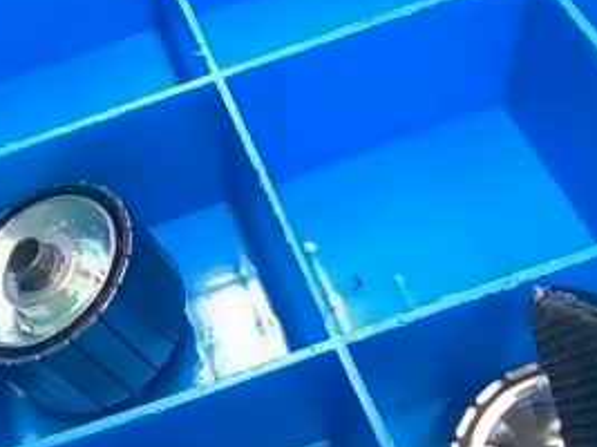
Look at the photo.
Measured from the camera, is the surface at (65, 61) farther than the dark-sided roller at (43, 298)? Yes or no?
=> Yes.
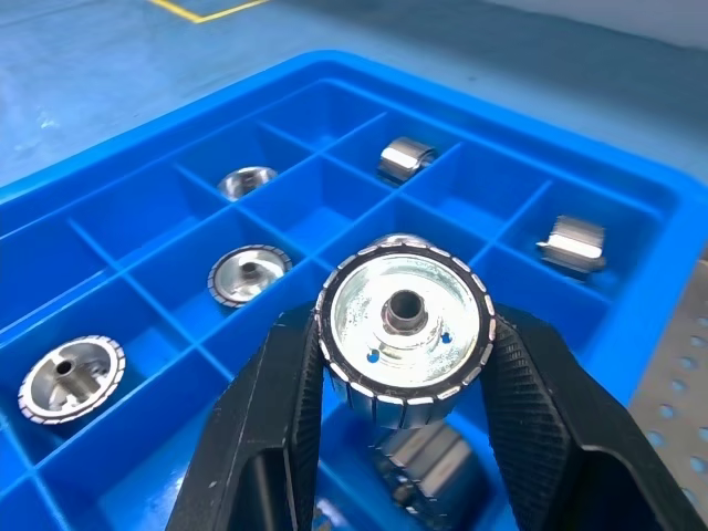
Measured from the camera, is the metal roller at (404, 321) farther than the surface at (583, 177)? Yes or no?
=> No.
